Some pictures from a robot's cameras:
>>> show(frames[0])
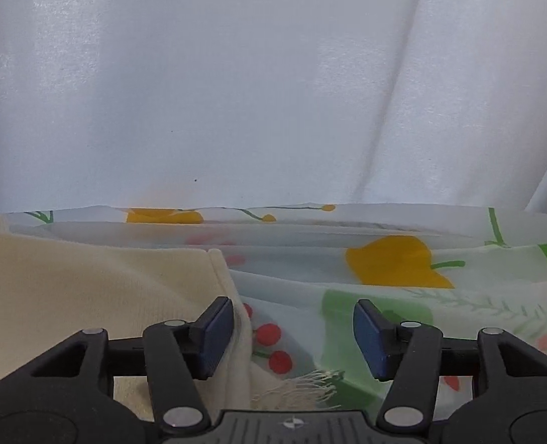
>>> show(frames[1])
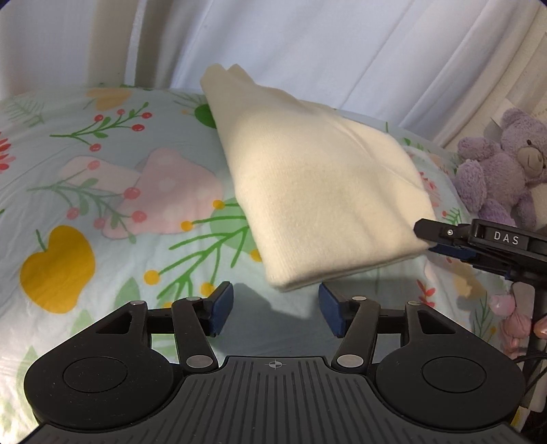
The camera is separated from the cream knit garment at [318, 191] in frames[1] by 19 cm.
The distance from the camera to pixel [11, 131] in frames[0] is 21 cm.
